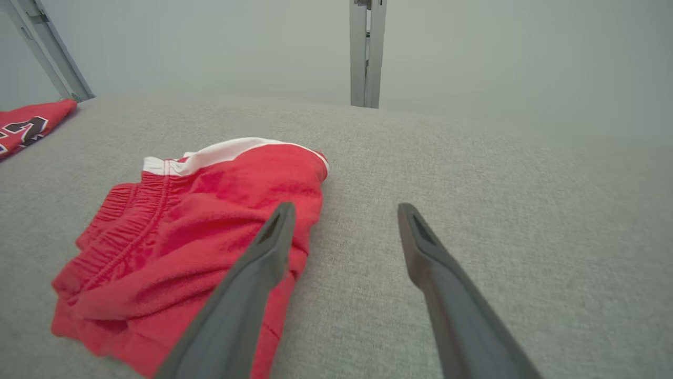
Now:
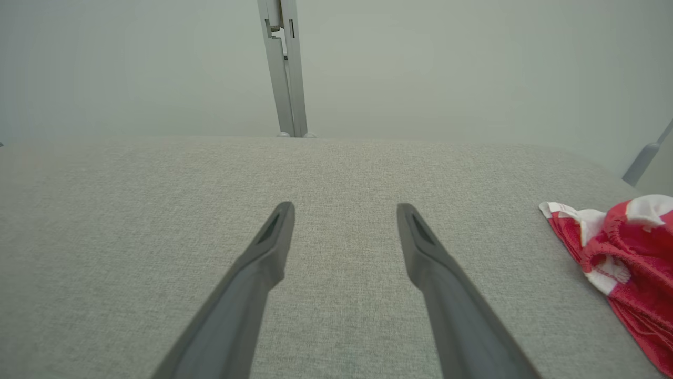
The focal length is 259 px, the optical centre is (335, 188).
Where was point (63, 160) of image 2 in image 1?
[162, 110]
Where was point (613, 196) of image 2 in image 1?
out of view
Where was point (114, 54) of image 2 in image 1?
[201, 16]
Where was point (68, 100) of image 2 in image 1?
[155, 59]
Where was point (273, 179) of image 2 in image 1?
[367, 145]
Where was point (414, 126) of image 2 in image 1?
[498, 110]
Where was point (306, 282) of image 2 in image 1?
hidden
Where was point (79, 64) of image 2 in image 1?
[169, 25]
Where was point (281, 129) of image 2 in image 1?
[351, 103]
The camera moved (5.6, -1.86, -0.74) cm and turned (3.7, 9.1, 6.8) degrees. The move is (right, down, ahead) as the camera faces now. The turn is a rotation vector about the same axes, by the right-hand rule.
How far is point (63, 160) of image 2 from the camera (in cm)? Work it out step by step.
In image 1: (162, 110)
Lens distortion: too large to triangulate
Depth ~ 34.8 cm
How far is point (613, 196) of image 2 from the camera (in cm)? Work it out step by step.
In image 1: out of view, so can't triangulate
Depth ~ 27.7 cm
